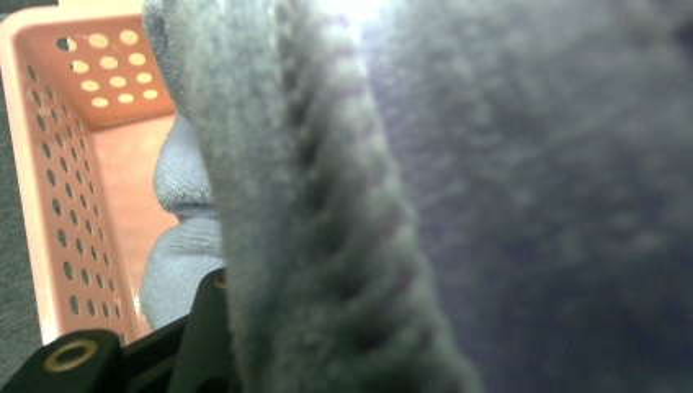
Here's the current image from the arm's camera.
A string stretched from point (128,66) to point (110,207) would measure 0.091 m.
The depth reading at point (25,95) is 0.170 m.
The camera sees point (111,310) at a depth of 0.188 m.
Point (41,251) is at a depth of 0.144 m.
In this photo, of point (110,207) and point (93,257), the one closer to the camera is point (93,257).
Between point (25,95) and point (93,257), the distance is 0.085 m.
